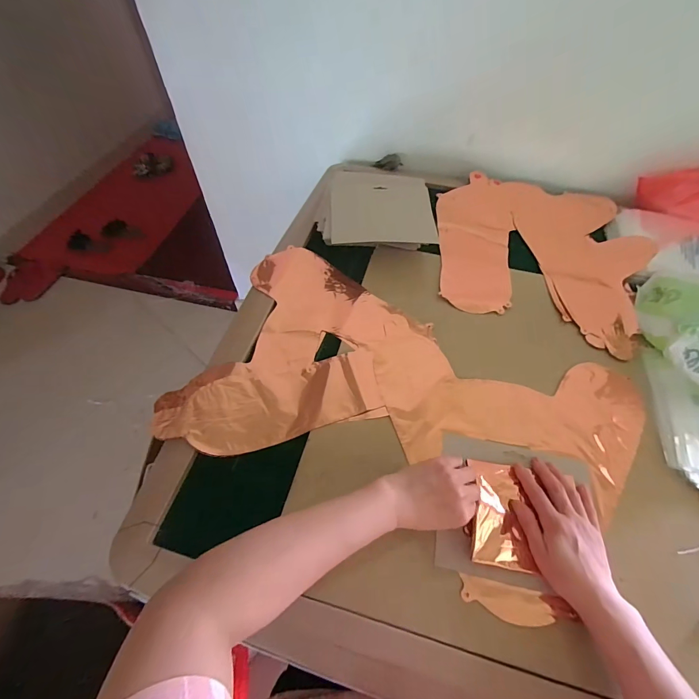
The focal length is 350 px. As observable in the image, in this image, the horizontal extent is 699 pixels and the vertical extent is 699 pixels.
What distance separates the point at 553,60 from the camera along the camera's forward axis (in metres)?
0.678

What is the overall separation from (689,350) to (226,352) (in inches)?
27.05

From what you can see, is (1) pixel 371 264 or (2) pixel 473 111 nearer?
(1) pixel 371 264

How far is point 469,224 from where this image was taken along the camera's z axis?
2.465ft

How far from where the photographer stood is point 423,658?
0.401 meters

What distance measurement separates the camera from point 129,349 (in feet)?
4.415

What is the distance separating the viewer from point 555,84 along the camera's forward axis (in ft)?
2.288

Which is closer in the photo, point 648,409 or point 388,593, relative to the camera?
point 388,593

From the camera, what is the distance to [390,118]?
81.8 cm

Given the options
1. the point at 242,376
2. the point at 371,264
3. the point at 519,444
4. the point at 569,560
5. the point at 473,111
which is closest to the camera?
the point at 569,560

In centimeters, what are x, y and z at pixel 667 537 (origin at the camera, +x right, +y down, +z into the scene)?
(38.3, 22.7, 42.2)

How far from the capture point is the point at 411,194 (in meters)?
0.704

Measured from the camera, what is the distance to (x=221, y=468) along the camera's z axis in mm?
464

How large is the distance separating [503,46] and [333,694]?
1.119m

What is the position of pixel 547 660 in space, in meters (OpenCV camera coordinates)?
(0.201, 0.316, 0.355)

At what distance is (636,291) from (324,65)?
2.644ft

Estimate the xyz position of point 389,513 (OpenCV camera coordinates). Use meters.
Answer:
(0.041, 0.168, 0.359)

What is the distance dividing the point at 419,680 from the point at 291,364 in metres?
0.418

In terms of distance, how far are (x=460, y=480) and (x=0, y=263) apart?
2.121 m

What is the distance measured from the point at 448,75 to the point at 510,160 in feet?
0.744

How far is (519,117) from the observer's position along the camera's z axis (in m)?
0.754

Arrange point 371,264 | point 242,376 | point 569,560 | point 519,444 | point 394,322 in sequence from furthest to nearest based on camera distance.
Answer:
point 371,264 → point 394,322 → point 242,376 → point 519,444 → point 569,560

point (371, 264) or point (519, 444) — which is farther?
point (371, 264)
